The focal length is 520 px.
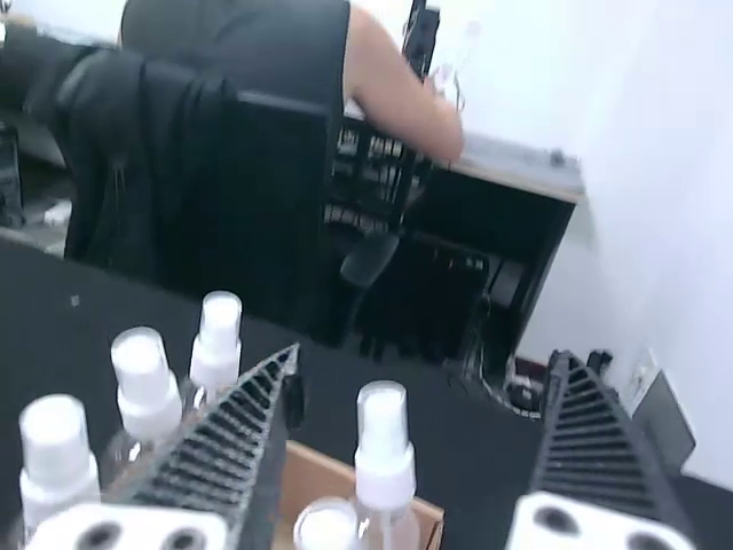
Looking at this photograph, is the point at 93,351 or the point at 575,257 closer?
the point at 93,351

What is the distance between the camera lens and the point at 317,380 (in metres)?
0.41

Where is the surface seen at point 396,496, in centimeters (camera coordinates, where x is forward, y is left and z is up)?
(18.7, -1.4, -8.1)

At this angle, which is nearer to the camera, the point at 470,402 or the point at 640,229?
the point at 470,402

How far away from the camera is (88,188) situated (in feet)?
2.03

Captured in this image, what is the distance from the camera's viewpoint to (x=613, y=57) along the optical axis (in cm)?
123.3

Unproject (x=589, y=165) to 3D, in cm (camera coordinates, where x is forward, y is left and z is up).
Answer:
(133.4, -59.0, 26.7)

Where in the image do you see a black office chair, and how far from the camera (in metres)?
(274, 194), 0.682 metres

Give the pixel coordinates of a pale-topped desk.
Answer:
(522, 159)

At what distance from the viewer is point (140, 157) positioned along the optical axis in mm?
600

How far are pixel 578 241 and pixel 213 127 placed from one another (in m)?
1.11

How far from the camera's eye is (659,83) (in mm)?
1209

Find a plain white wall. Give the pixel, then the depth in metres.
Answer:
(676,171), 1.244 metres

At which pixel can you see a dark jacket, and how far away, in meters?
[139,148], 0.595 meters

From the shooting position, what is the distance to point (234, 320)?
0.23 m

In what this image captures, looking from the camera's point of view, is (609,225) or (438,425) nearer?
(438,425)

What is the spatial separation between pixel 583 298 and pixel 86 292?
1324mm

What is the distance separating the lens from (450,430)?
1.263ft

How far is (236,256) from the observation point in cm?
71.1

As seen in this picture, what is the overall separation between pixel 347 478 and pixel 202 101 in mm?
477

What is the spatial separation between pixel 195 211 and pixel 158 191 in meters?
0.05
